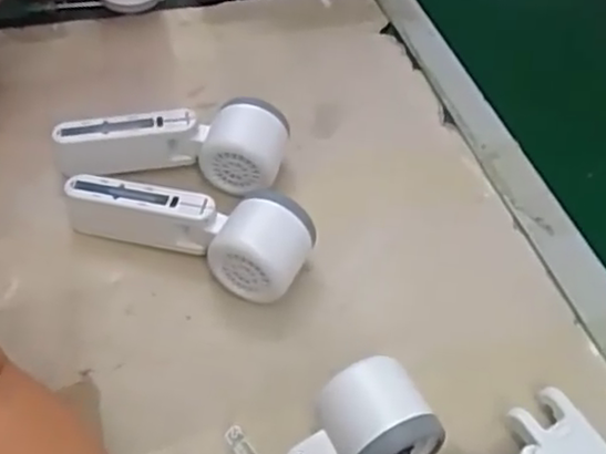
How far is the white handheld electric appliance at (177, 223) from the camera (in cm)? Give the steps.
Edge pixels: (69, 220), (313, 247)
Actual size: about 17.2 cm
Size in pixels = sqrt((313 - 69)^2 + (247 - 220)^2) = 245 px
Focal length: about 720 px
Depth = focal length * actual size / size in pixels = 720 * 17.2 / 245 = 50.5 cm
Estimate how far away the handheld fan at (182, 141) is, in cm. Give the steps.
Edge pixels: (54, 147), (287, 147)
Actual size: about 17.5 cm
Size in pixels = 287 - 54 = 233 px
Depth = focal length * actual size / size in pixels = 720 * 17.5 / 233 = 54.1 cm
